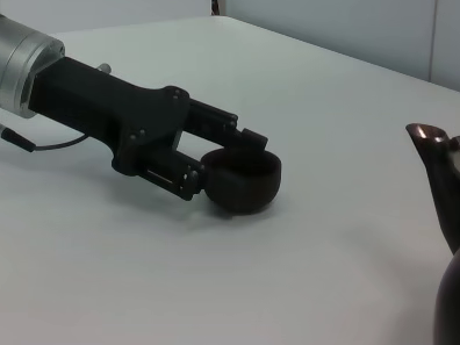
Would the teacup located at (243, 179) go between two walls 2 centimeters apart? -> Nope.
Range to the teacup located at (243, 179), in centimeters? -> ~42 centimeters.
